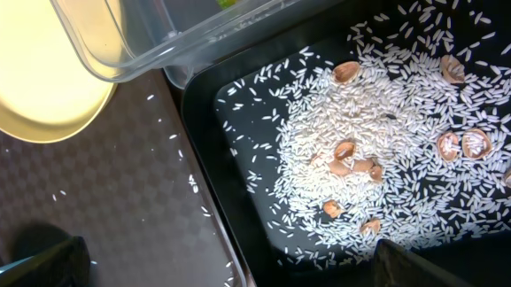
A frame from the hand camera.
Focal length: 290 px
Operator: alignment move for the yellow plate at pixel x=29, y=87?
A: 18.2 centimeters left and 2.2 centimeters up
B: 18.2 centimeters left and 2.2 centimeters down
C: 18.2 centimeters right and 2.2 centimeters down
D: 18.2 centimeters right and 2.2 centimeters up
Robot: A: 18.2 centimeters left and 2.2 centimeters up
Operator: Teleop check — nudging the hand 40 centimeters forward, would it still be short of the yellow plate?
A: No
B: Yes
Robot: A: No
